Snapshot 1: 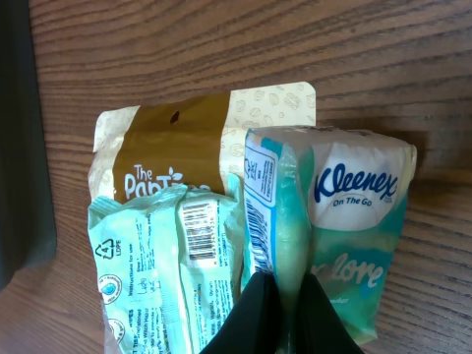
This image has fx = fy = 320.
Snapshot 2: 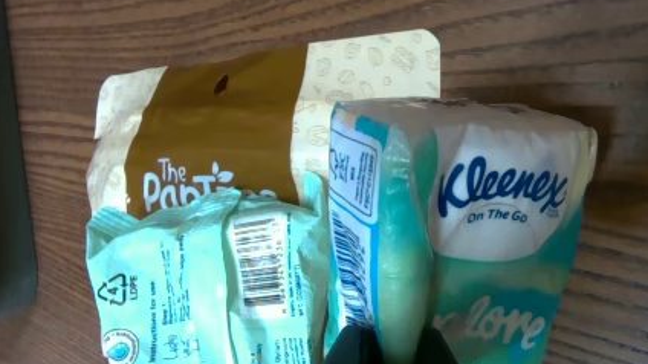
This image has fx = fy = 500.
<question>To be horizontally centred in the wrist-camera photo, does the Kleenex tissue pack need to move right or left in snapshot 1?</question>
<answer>left</answer>
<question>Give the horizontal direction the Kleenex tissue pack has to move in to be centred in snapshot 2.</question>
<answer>left</answer>
